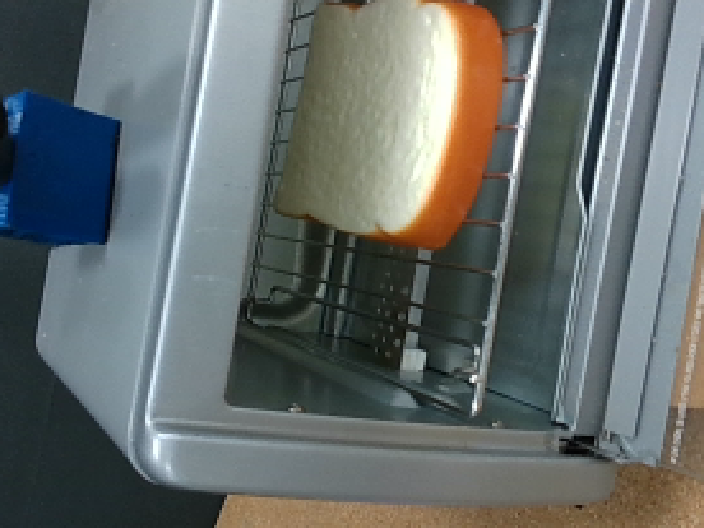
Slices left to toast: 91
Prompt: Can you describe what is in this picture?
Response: A slice of bread sits on the wire rack of an open silver toaster oven, with a blue object at the left edge.

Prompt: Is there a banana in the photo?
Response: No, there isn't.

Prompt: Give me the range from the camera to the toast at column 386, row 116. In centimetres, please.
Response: 31 cm

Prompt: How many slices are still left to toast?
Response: There are 91 slices left to toast.

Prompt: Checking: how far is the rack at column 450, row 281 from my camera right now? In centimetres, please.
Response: 39 cm

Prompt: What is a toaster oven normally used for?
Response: It is used for toasting, baking or heating up food.

